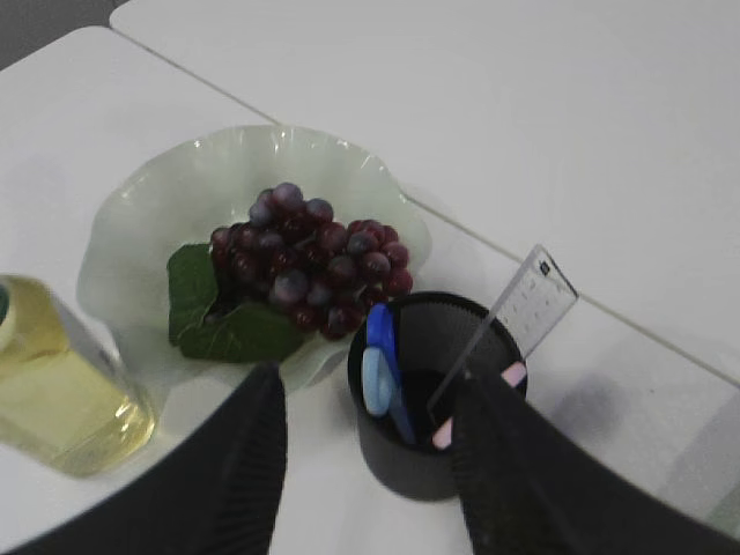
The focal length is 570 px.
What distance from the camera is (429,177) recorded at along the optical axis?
0.468 m

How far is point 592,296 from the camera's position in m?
0.397

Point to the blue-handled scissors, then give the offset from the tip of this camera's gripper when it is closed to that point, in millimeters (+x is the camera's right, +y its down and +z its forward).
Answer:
[380, 370], offset (5, 23, 120)

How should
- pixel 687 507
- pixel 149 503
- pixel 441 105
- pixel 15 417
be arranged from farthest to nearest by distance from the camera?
1. pixel 441 105
2. pixel 687 507
3. pixel 15 417
4. pixel 149 503

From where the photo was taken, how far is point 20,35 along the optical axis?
3.000 feet

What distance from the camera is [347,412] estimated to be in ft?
1.163

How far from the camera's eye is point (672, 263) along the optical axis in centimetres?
41.0

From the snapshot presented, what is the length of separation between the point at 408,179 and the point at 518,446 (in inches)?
15.55

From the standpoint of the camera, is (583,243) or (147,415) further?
(583,243)

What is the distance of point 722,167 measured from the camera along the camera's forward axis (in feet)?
1.514

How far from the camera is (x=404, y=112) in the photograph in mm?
515

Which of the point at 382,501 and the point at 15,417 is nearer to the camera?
the point at 15,417

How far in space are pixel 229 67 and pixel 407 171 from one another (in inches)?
8.86

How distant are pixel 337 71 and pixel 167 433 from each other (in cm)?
36.3

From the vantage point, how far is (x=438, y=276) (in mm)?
414

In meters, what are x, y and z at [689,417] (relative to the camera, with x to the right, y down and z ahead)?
(0.191, 0.098, 0.345)

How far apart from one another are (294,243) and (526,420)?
0.262 m

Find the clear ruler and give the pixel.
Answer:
(520, 318)

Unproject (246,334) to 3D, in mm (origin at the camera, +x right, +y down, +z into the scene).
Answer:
(-76, 48, 344)
